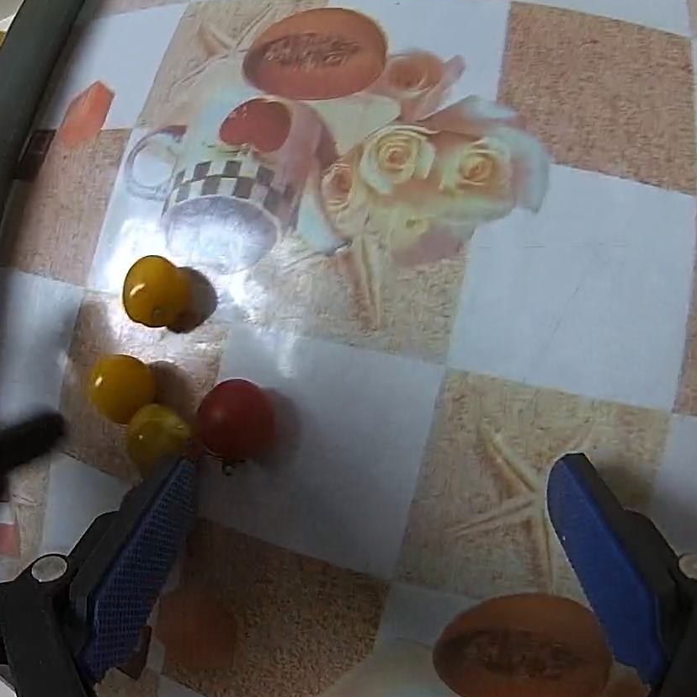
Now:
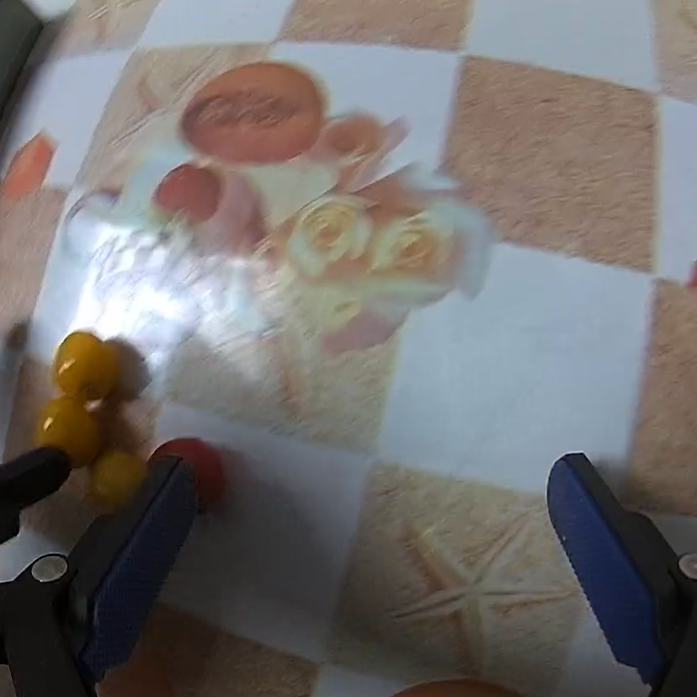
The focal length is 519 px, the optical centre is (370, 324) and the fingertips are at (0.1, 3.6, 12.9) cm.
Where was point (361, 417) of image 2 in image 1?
[434, 325]
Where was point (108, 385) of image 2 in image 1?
[178, 309]
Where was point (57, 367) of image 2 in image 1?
[126, 292]
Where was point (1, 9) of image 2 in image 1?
out of view
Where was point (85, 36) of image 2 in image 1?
out of view
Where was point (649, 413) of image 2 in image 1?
out of view
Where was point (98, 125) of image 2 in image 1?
[158, 71]
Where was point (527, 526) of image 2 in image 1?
[592, 431]
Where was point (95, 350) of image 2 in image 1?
[165, 274]
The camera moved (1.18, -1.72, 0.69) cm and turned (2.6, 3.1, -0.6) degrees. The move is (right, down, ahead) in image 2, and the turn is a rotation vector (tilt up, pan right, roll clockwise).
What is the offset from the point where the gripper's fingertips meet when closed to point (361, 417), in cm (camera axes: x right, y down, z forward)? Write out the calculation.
Same point in image 1: (434, 325)
Lens distortion: small
Corrected for the turn = (434, 325) rotated by (-2.6, -3.1, 0.6) degrees = (406, 349)
Parallax in y = 349 - 417 = -68 px
Pixels from centre = 349 - 324 = 25 px
Depth = (focal length * move down - pixels from centre * move ahead) / parallax = (519 * (-1.72) - 25 * 0.69) / (-68) = (-892.68 - 17.25) / (-68) = -909.93 / (-68) = 13.4 cm
Right of the camera = (x - centre x) * depth / focal length = (361 - 370) * 13.4 / 519 = -0.2 cm
Down from the camera = (y - centre y) * depth / focal length = (417 - 324) * 13.4 / 519 = 2.4 cm
Offset = (right, down, depth) - fingertips = (-0.2, 2.4, 13.4) - (0.1, 3.6, 12.9) = (-0.3, -1.2, 0.5) cm
Between the fingers? maybe
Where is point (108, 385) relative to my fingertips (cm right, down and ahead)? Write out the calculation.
Same point in image 1: (178, 309)
Lens distortion: too large to triangulate
Depth ~ 14.0 cm
Right of the camera ~ -7.8 cm
Down from the camera ~ 1.8 cm
Offset = (right, down, depth) - fingertips = (-7.8, 1.8, 14.0) - (0.1, 3.6, 12.9) = (-7.9, -1.8, 1.1) cm
Between the fingers? no
